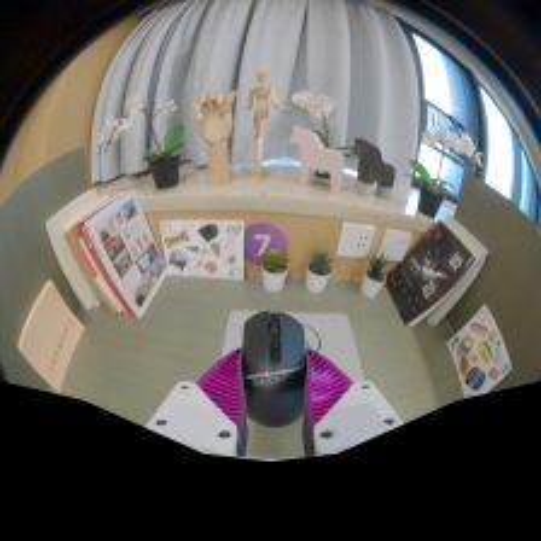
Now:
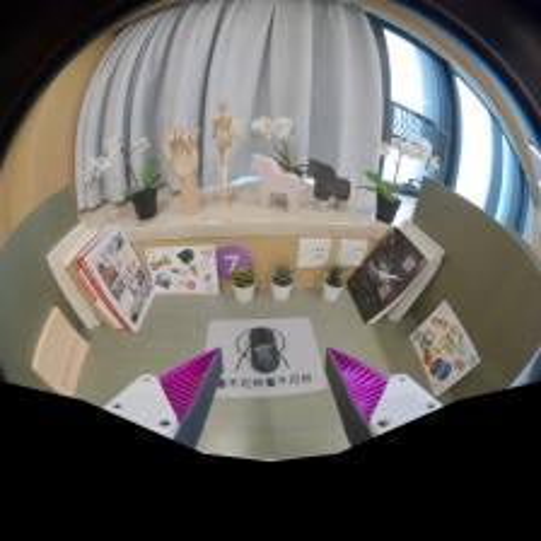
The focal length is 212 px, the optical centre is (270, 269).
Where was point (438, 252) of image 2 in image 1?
[482, 252]
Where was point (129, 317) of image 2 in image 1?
[133, 299]
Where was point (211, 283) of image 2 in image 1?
[235, 266]
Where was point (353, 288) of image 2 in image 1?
[393, 285]
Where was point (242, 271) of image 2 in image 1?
[274, 254]
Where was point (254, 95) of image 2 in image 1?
[291, 75]
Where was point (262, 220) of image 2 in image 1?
[302, 197]
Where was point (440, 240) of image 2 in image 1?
[484, 239]
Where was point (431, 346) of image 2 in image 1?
[468, 353]
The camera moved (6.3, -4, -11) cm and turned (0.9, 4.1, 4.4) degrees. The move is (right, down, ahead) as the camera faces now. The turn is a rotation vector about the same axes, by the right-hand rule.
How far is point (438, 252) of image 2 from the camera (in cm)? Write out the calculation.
Same point in image 1: (482, 252)
Lens distortion: too large to triangulate
Depth ≈ 52.4 cm
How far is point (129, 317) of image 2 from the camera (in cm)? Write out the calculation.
Same point in image 1: (133, 299)
Lens distortion: too large to triangulate
Depth ≈ 59.7 cm
